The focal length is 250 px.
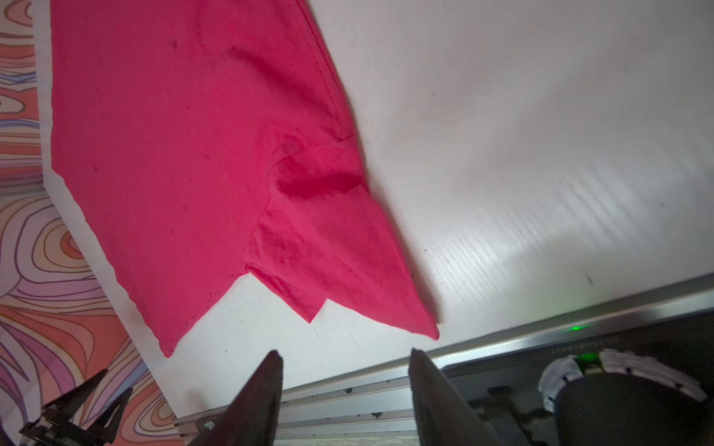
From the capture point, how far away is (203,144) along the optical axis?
10.82 inches

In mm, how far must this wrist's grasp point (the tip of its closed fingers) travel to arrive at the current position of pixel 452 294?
114

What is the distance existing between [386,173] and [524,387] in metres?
0.14

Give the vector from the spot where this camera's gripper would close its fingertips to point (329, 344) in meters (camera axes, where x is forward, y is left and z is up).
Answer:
(0.166, 0.015, -0.069)

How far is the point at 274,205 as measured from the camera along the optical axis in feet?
0.79

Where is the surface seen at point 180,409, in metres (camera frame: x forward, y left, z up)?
(0.605, 0.396, -0.427)

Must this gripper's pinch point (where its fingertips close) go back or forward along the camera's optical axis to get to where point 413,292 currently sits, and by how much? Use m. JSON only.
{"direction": "forward", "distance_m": 0.092}

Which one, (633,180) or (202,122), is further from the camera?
(202,122)

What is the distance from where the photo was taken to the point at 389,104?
0.17 meters

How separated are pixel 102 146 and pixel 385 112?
503mm

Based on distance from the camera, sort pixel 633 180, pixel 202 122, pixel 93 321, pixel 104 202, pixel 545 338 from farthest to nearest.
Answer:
pixel 93 321, pixel 104 202, pixel 202 122, pixel 545 338, pixel 633 180

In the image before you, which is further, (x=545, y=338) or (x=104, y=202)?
(x=104, y=202)

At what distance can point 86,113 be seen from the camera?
416mm

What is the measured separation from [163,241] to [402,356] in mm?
388

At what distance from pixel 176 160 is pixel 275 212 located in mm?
168

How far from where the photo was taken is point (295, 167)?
0.22 meters

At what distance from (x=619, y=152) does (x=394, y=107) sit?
0.11m

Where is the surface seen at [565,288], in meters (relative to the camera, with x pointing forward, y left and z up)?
(0.149, -0.131, -0.038)

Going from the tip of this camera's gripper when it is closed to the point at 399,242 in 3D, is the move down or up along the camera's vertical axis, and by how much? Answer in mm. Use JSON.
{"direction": "up", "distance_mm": 36}

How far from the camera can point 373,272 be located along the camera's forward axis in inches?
7.77

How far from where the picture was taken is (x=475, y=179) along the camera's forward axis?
0.15 meters

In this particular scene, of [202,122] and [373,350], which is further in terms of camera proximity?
[202,122]

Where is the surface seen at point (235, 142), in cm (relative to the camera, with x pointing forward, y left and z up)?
(24.8, 10.8, 7.3)

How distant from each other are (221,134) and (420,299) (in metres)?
0.24

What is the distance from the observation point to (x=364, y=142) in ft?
0.59

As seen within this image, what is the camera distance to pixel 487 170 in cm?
14.6

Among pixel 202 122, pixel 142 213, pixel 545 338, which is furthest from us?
pixel 142 213
